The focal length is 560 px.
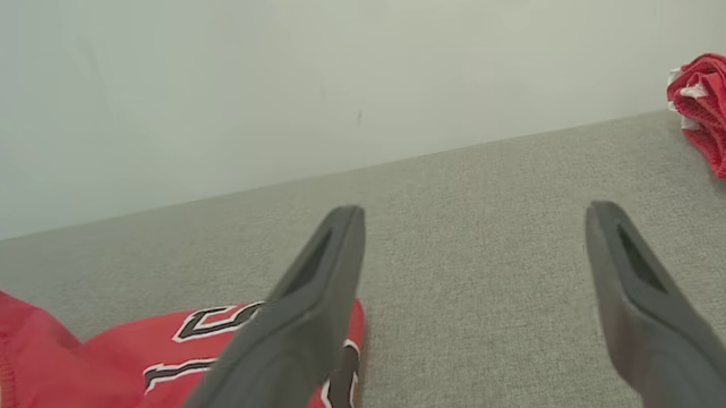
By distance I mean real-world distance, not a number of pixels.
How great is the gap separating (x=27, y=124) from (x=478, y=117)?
0.53 metres

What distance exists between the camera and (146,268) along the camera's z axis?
429 millimetres

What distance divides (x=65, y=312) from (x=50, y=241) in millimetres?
157

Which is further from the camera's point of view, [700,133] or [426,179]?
[426,179]

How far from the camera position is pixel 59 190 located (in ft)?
2.54

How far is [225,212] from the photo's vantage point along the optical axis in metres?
0.49

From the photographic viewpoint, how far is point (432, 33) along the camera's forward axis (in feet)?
1.95

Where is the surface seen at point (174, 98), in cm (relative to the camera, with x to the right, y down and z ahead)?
(-20.8, -12.2, 68.4)

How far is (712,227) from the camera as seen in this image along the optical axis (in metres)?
0.28

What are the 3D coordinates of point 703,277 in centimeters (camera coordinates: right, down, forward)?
(16.7, 3.8, 25.0)

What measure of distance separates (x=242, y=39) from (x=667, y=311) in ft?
2.02

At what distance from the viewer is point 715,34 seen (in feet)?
1.75

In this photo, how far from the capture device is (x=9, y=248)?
561 mm

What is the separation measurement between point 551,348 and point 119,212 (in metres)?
0.65

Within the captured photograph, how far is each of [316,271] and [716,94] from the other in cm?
31.0

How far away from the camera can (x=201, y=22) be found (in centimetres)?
63.5

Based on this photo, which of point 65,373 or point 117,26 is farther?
point 117,26

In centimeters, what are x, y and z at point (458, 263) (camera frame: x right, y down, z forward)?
(5.4, 3.4, 31.9)

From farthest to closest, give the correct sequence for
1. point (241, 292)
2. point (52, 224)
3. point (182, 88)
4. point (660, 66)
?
point (52, 224), point (182, 88), point (660, 66), point (241, 292)

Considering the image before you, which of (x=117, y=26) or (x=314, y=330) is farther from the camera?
(x=117, y=26)

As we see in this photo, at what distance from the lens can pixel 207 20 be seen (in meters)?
0.63

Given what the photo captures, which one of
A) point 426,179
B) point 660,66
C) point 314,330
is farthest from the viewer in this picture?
point 660,66

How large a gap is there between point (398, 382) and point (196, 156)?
1.711 feet
